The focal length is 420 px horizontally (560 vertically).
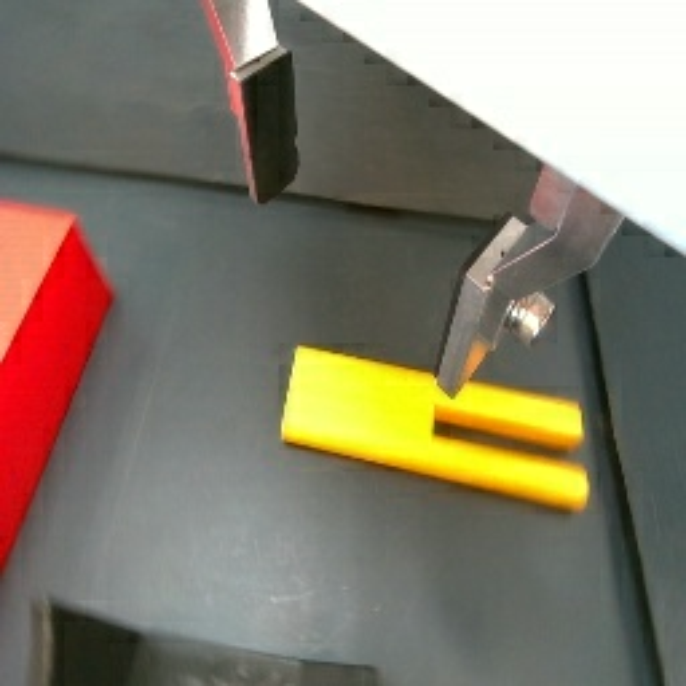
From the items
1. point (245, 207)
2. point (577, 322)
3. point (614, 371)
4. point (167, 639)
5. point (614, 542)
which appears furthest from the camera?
point (245, 207)

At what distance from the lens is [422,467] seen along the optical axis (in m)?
0.21

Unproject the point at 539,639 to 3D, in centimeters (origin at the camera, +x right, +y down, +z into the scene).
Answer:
(9.2, 10.0, 18.5)

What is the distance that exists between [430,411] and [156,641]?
14.8cm

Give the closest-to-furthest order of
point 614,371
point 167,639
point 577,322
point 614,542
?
point 167,639
point 614,542
point 614,371
point 577,322

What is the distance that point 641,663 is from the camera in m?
0.18

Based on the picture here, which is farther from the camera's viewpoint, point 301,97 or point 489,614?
point 301,97

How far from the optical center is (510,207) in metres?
0.27

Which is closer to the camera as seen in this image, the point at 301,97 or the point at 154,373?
the point at 154,373

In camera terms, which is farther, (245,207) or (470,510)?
(245,207)

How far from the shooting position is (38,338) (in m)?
0.20

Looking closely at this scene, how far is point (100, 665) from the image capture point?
149 millimetres

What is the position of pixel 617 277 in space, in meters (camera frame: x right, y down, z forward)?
(0.165, -0.029, 0.242)

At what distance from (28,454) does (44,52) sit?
0.21 meters

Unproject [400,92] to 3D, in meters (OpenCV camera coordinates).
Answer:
(0.042, -0.119, 0.264)

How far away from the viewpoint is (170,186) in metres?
0.30

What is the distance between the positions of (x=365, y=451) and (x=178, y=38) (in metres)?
0.23

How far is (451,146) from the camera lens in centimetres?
26.8

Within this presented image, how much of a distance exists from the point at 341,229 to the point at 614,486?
193 millimetres

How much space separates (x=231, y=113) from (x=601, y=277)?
0.810 feet

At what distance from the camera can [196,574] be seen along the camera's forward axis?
0.640ft

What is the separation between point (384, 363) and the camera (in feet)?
0.79

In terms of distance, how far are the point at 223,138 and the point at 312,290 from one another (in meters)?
0.10
